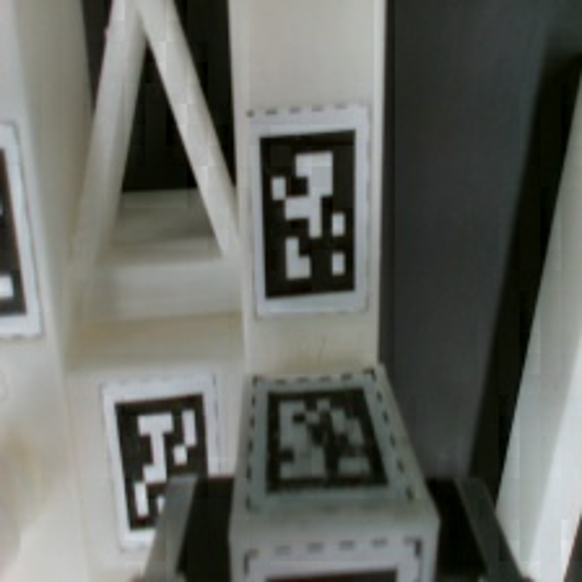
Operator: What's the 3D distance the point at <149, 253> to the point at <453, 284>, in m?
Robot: It comes to 0.149 metres.
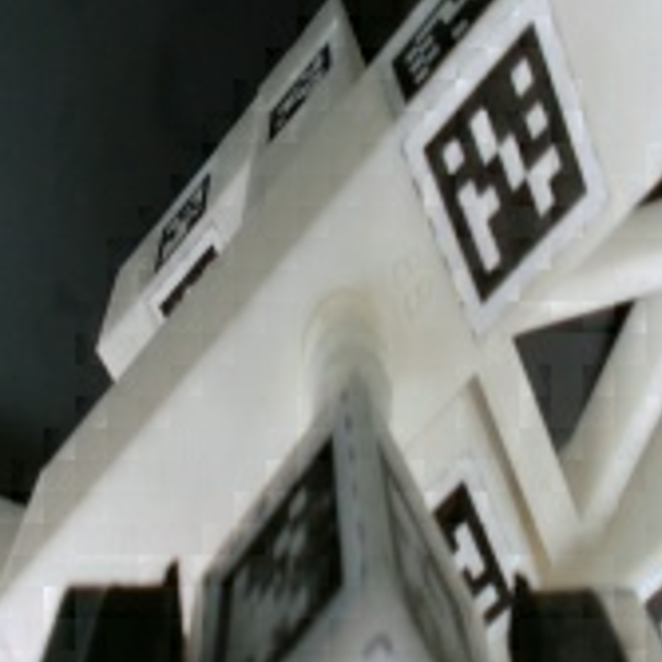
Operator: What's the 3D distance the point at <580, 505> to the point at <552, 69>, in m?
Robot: It comes to 0.060 metres.
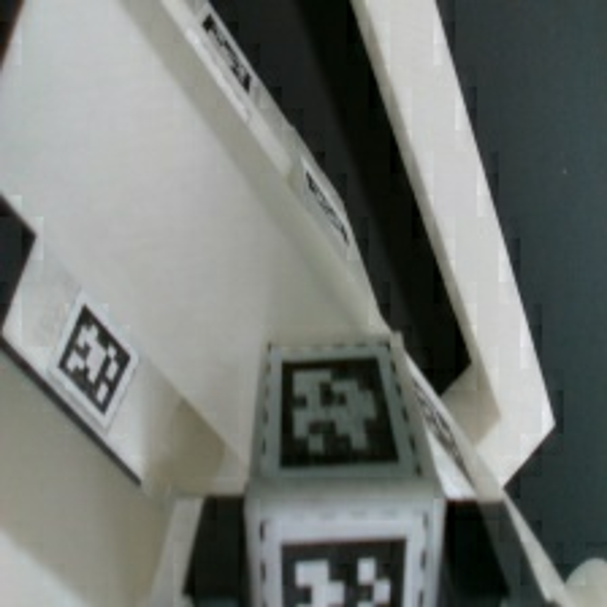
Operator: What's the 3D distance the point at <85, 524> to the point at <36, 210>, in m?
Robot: It comes to 0.055 metres.
